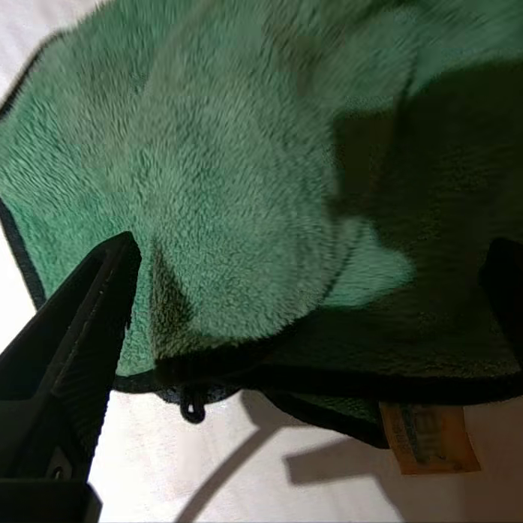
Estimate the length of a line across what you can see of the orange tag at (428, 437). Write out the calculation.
True size ≈ 2.9 cm
Edge pixels: (387, 439), (468, 436)
Apparent size = √((468 − 387)² + (439 − 436)²) = 81 px
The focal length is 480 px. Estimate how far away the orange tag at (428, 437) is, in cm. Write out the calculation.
Distance from the camera = focal length × true size / apparent size = 480 × 2.9 / 81 = 17.2 cm
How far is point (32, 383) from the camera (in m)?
0.080
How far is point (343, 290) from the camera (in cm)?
13.9
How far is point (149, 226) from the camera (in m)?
0.133
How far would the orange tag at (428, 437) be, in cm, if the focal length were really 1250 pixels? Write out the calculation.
Distance from the camera = focal length × true size / apparent size = 1250 × 2.9 / 81 = 44.8 cm
